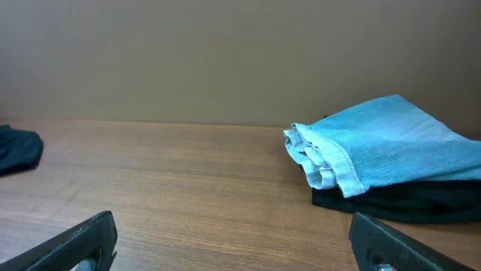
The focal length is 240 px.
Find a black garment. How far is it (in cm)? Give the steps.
Pixel: (426, 202)
Endpoints: (396, 184), (397, 221)
Apparent size = √((397 − 396)² + (221 − 184)²) = 37 px
True size ≈ 5.5 cm
Distance = focal length × true size / apparent size = 240 × 5.5 / 37 = 35.7 cm
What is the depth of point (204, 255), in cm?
30.2
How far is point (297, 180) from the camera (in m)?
0.429
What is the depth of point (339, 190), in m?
0.369
